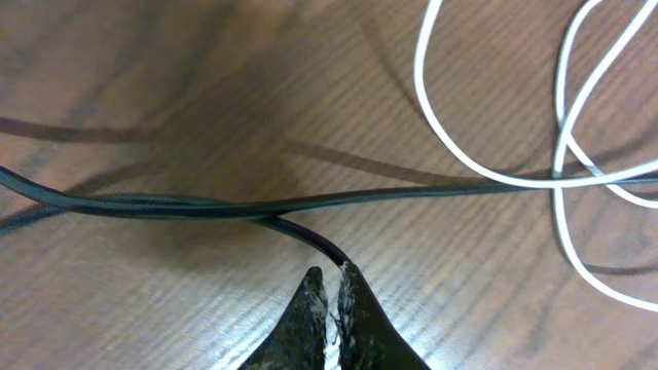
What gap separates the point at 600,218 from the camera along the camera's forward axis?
0.16m

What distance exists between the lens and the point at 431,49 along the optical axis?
0.14 metres

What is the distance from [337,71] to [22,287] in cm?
14.4

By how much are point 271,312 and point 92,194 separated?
0.269ft

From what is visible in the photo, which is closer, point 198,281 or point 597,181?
point 198,281

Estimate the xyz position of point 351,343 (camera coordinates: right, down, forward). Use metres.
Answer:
(0.005, 0.035, 0.072)

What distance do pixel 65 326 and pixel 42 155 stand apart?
0.06 m

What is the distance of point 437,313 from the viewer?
0.14 metres

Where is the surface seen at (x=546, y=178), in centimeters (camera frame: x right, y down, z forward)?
(10.2, -0.2, 15.4)

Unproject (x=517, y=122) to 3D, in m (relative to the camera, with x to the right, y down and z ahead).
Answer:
(0.087, -0.028, 0.151)

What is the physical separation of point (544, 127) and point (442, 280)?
0.278 feet

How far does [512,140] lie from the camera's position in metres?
0.15

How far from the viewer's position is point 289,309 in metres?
0.07

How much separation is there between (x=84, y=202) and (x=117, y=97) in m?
0.04

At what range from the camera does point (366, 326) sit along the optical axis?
0.07 metres

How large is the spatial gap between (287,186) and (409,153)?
0.05 metres

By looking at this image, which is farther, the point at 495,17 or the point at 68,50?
the point at 495,17

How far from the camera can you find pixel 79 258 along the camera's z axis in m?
0.12

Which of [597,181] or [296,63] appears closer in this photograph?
[296,63]

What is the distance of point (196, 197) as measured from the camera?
0.424 feet

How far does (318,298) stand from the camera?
82 mm
